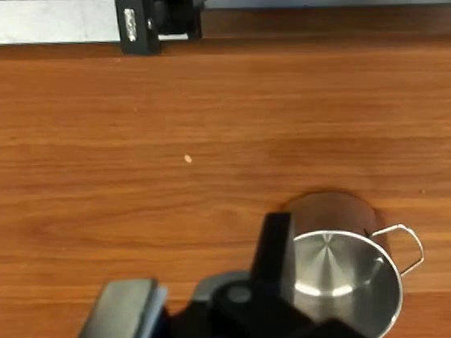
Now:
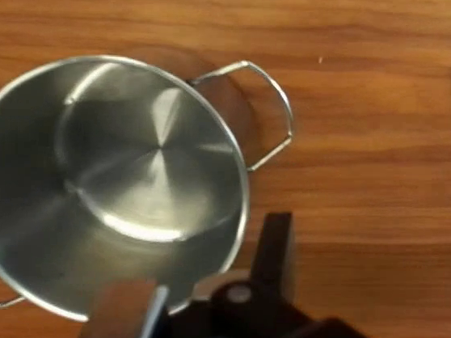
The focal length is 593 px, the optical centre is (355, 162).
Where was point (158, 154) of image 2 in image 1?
[327, 249]
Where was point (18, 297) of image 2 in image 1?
hidden
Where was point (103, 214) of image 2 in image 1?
[291, 283]
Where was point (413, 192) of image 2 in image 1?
out of view
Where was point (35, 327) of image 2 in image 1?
out of view
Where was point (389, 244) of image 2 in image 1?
out of view
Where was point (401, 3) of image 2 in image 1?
out of view
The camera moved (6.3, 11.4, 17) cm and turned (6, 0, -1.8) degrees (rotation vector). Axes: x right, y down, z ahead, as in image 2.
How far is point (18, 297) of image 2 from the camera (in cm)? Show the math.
Same point in image 1: hidden, so can't triangulate
Depth ≈ 28.6 cm
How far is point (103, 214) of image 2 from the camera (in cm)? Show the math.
Same point in image 1: (291, 283)
Lens distortion: small
Corrected for the turn = (291, 283) rotated by (-6, 0, 1.8) degrees = (284, 347)
Parallax in x = 284 − 103 = 181 px
Pixels from centre = 284 − 355 = -71 px
Depth = (focal length × move right − pixels from centre × move ahead) / parallax = (593 × 6.3 − (-71) × 17) / 181 = (3735.9 − (-1207)) / 181 = 4942.9 / 181 = 27.3 cm
